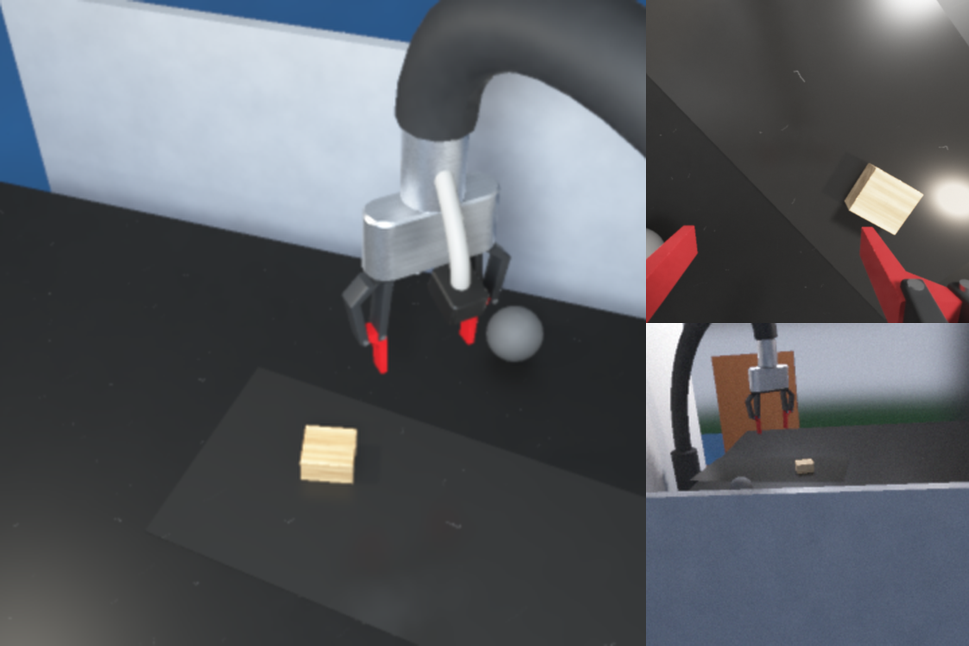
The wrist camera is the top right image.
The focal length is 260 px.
[request] How far should I advance the hand so its fingertips are level with the block? I need it in cm.
[reply] approx. 10.2 centimeters
[request] Operator question: is the block to the gripper's left in this view? Return a boolean.
[reply] false
